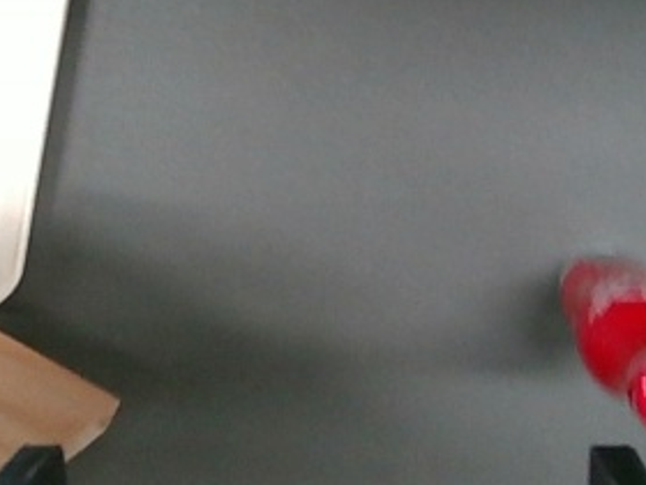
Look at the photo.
### Estimate depth: the surface at [116, 426]. A rough figure will do.
About 59 centimetres

### distance camera the surface at [467, 329]
A rough figure will do.
About 54 centimetres

### Let me know whether the surface at [328, 331] is farther from the camera than 130 centimetres. (Y/N)
N

### Say how far the surface at [328, 331] is from the surface at [116, 426]. A rough figure will do.
About 15 centimetres

### I'd like the distance from the camera to the surface at [619, 176]. A rough figure will do.
About 51 centimetres

### How far does the camera sit from the surface at [176, 271]? A rough figure will do.
About 56 centimetres

